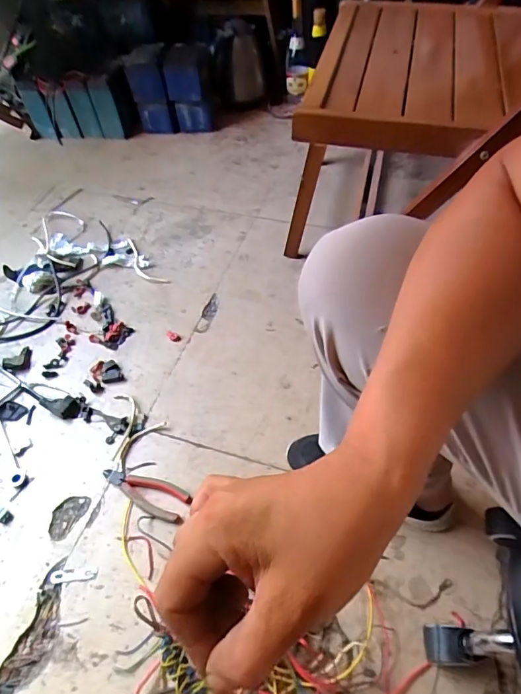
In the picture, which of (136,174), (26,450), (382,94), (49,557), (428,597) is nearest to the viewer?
(428,597)

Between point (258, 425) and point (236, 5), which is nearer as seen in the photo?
point (258, 425)

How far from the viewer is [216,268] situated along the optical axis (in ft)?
3.296

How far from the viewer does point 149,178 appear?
4.101 ft

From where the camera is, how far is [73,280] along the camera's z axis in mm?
1004

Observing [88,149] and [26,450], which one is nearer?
[26,450]

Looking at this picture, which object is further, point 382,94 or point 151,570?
point 382,94

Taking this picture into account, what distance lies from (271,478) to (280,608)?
5.4cm

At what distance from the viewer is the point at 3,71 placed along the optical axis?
1.491m

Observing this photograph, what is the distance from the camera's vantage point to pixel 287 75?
1.394 meters

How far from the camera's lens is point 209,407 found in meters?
0.795

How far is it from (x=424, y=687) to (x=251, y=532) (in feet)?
1.638

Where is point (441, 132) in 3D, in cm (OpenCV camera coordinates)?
(26.3, -31.1, 65.9)

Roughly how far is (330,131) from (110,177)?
2.643ft

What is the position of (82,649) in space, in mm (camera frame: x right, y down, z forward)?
(-230, 391, 589)

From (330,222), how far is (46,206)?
73.8 centimetres

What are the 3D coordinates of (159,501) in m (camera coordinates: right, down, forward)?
(-0.153, 0.236, 0.693)

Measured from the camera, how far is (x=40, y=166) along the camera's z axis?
1.318 m

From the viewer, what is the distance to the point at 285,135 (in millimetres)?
1313

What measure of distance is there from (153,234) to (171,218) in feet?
0.219

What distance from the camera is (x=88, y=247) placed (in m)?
1.069

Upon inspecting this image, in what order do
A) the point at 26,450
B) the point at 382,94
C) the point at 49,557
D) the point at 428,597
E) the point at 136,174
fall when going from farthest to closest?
1. the point at 136,174
2. the point at 382,94
3. the point at 26,450
4. the point at 49,557
5. the point at 428,597

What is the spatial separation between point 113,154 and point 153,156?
13.8 centimetres
